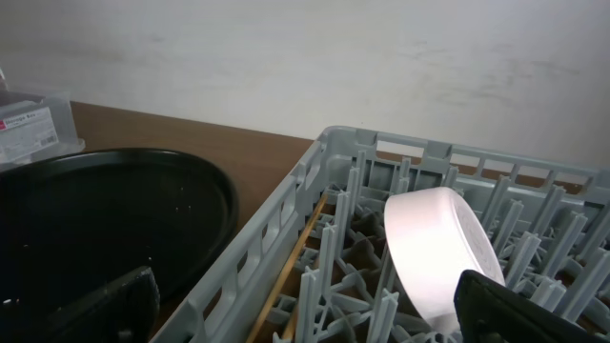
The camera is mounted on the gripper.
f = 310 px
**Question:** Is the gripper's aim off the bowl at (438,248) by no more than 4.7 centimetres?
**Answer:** no

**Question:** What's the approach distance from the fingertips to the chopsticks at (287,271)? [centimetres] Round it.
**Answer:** 15 centimetres

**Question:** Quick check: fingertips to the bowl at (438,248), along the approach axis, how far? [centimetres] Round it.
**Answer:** 10 centimetres

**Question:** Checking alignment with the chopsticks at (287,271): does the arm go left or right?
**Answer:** left

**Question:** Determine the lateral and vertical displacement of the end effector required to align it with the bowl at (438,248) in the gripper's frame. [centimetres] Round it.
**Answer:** right 9 centimetres, down 6 centimetres

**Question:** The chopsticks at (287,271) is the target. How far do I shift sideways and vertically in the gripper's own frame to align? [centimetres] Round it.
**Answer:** left 1 centimetre / down 14 centimetres

